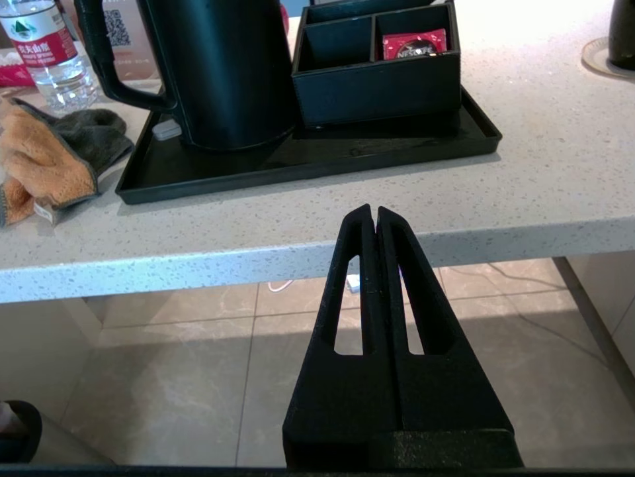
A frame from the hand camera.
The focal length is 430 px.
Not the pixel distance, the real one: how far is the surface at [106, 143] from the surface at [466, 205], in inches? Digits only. 15.0
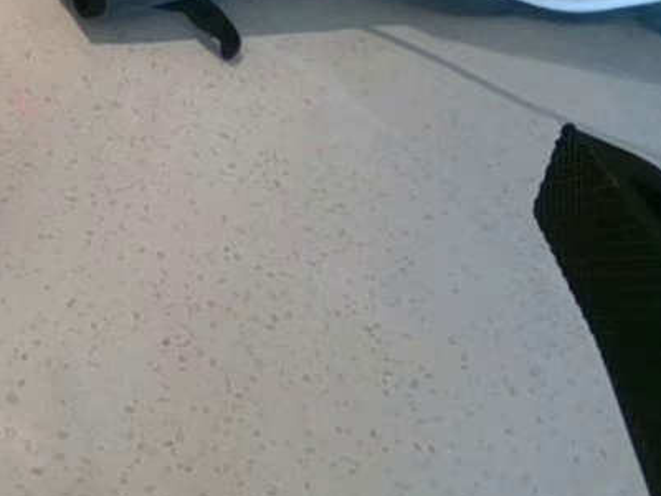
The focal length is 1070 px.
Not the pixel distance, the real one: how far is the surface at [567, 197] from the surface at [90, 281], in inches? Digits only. 11.5
